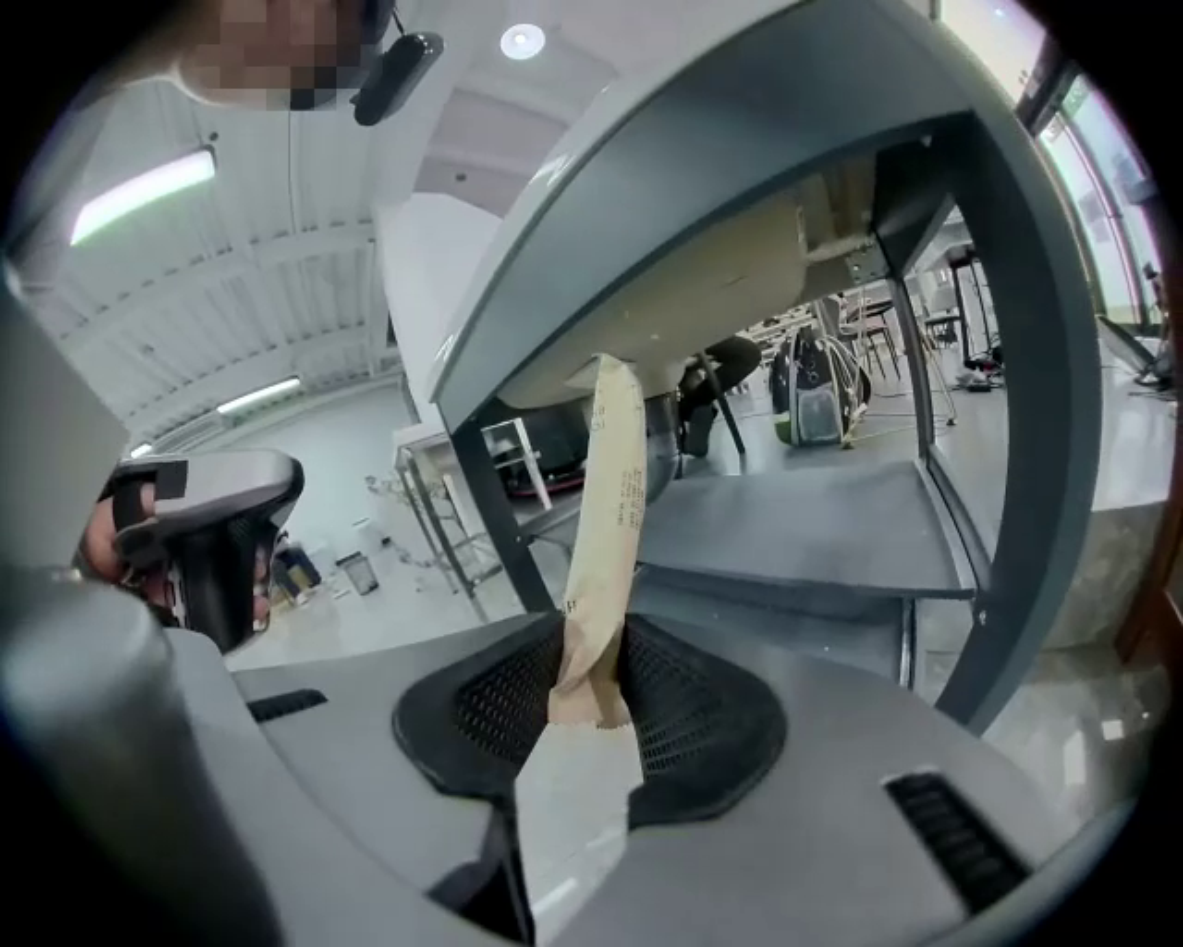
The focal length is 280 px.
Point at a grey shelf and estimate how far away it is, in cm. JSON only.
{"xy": [814, 520], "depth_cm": 25.7}
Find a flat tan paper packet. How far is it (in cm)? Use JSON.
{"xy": [609, 528], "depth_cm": 10.5}
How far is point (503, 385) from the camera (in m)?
0.28
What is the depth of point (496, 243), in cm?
18.4
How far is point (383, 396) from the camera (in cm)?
386.0
